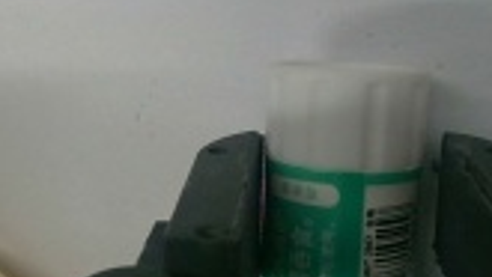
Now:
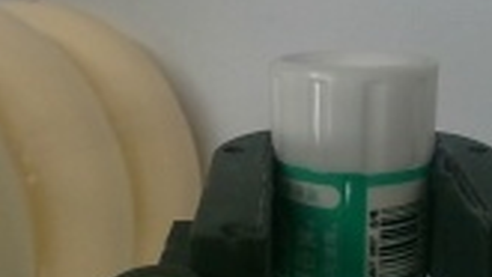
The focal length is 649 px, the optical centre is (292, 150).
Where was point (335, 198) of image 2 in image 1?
moved
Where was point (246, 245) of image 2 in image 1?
on the gripper
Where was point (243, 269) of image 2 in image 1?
on the gripper
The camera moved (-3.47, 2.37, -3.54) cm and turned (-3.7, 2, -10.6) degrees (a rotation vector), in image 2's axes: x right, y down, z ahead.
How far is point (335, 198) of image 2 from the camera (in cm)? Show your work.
In image 1: it moved, so can't triangulate
Estimated depth ≈ 8.5 cm
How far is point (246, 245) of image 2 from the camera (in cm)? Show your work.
In image 1: it moves with the camera, so can't triangulate
Estimated depth ≈ 7.2 cm
